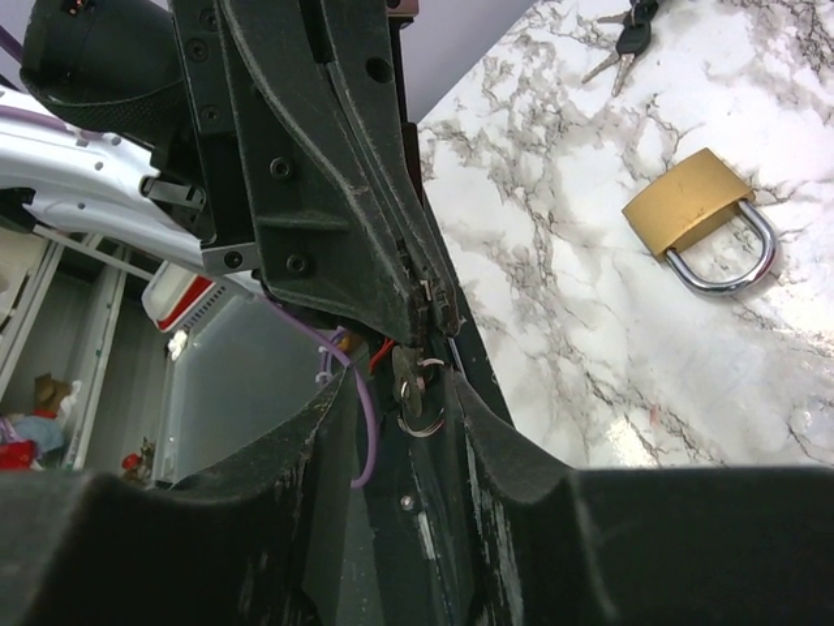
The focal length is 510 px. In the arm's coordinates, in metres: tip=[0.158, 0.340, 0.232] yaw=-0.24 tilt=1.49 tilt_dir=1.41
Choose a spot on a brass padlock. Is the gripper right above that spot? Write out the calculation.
Brass padlock: pixel (699, 194)
Where the gripper would land: (668, 509)
Offset right in the picture: about 0.076 m
Offset up in the picture: about 0.176 m
Picture right, in the arm's axes = (cos(yaw), sin(yaw)) = (cos(-0.24), sin(-0.24)) = (0.971, -0.238)
Picture up, in the arm's axes = (-sin(yaw), cos(yaw)) = (0.238, 0.971)
Move = offset right * picture right + offset up * picture up = 0.076 * (0.971, -0.238) + 0.176 * (0.238, 0.971) = (0.116, 0.153) m
Target = tip + move = (0.158, 0.340) + (0.116, 0.153) = (0.274, 0.493) m
Length of the move = sqrt(0.116^2 + 0.153^2) = 0.192 m
Lined up (within 0.02 m)? 0.192 >= 0.02, so no
